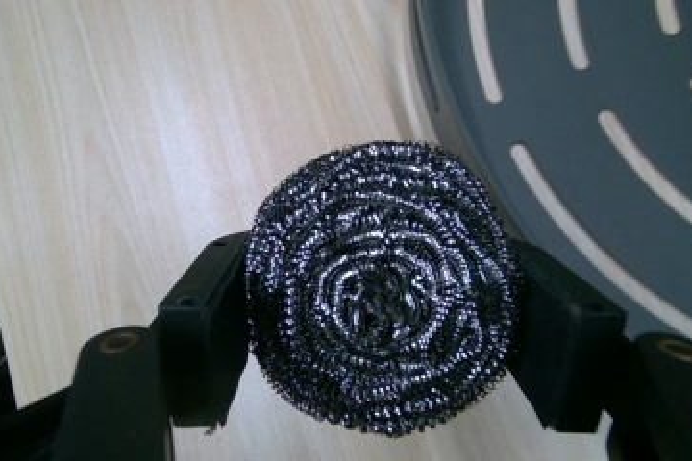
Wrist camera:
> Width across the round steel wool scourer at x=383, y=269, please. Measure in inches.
Roughly 1.7 in.
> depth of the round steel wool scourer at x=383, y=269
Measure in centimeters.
Roughly 6.5 cm.
